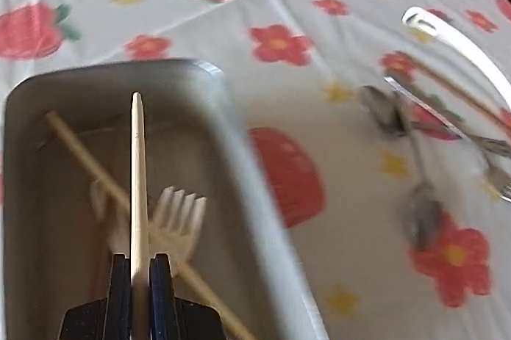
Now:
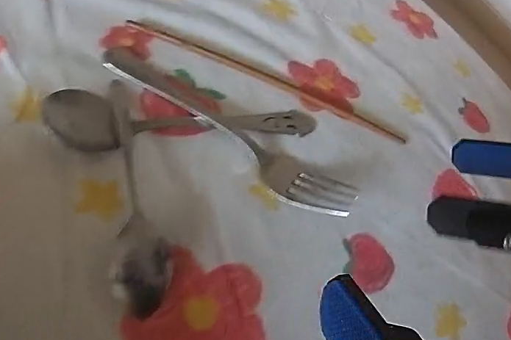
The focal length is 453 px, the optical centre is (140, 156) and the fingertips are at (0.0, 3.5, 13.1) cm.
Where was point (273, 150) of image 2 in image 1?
[494, 163]
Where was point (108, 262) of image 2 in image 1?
[404, 209]
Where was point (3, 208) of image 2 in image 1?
[329, 157]
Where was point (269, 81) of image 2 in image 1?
[489, 117]
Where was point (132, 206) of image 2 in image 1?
[420, 175]
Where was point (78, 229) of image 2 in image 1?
[381, 183]
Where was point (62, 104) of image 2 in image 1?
[373, 95]
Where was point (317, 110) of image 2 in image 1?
out of view
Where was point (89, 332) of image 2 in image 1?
[390, 251]
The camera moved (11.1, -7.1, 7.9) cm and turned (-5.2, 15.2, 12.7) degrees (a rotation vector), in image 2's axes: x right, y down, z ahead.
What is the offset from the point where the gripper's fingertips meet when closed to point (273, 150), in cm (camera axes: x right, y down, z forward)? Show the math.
In image 1: (494, 163)
Lens distortion: too large to triangulate
Depth ≈ 25.6 cm
Right of the camera ≈ 7.7 cm
Down from the camera ≈ -0.4 cm
Offset = (right, down, depth) − fingertips = (7.7, -0.4, 25.6) − (0.0, 3.5, 13.1) = (7.7, -3.9, 12.5) cm
Would closing now pinch that exact spot? no
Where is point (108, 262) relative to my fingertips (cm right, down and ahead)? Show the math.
In image 1: (404, 209)
Lens distortion: too large to triangulate
Depth ≈ 21.0 cm
Right of the camera = (x − centre x) × depth / focal length = (108 − 140) × 21.0 / 453 = -1.5 cm
Down from the camera = (y − centre y) × depth / focal length = (262 − 156) × 21.0 / 453 = 4.9 cm
Offset = (right, down, depth) − fingertips = (-1.5, 4.9, 21.0) − (0.0, 3.5, 13.1) = (-1.5, 1.4, 7.9) cm
Would closing now pinch that exact spot? no
